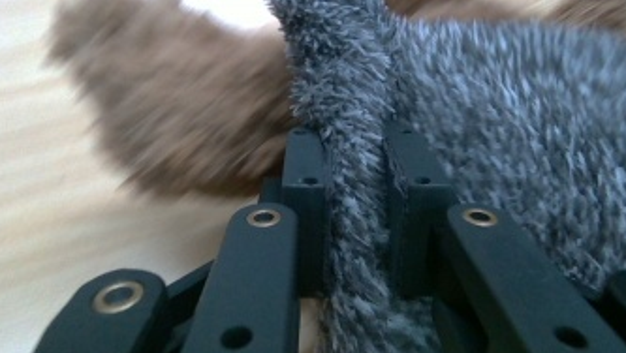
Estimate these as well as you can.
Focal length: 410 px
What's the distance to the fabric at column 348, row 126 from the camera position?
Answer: Around 9.8 cm.
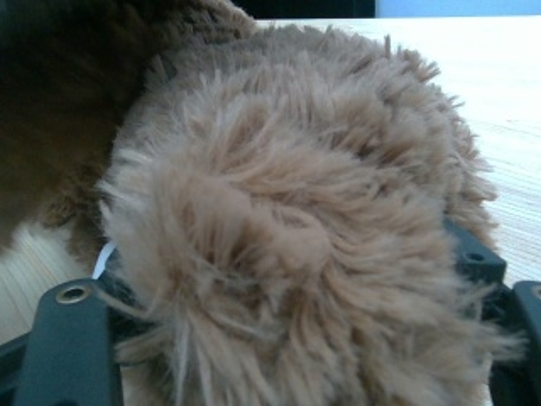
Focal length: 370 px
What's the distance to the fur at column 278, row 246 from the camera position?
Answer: Around 6.2 cm.
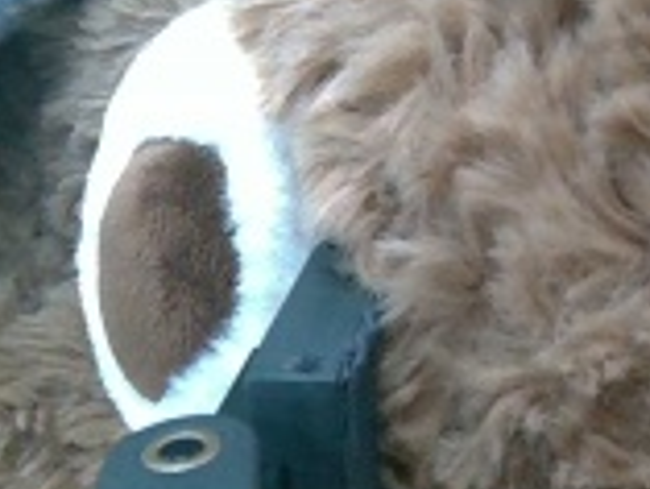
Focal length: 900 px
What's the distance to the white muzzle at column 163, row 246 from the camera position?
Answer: Around 11.1 cm.
